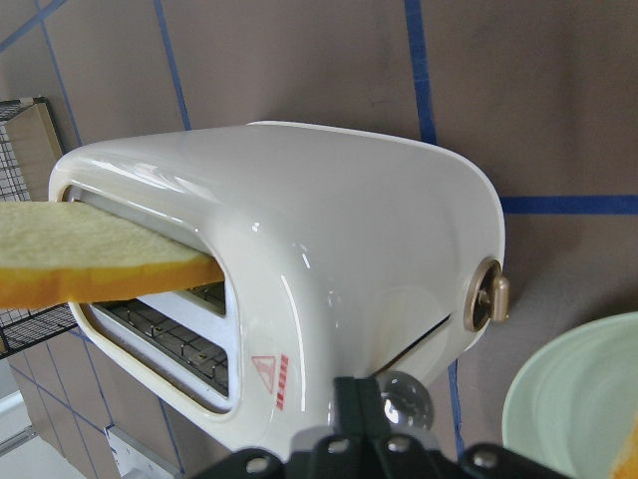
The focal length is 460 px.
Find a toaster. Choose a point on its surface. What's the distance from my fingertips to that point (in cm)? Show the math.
Where the fingertips would meet: pixel (356, 409), depth ≈ 16.0 cm
Toaster: pixel (355, 243), depth ≈ 17.5 cm
Ahead = object depth − fingertip depth = 17.5 − 16.0 = 1.5 cm
Right of the fingertips ≈ 0.1 cm
Down from the fingertips ≈ -5.7 cm
Straight-line distance = √(ahead² + right² + down²) = √(1.5² + 0.1² + (-5.7)²) = 5.9 cm
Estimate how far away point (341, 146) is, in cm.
24.9
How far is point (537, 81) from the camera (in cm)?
23.5
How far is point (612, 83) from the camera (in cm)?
21.5
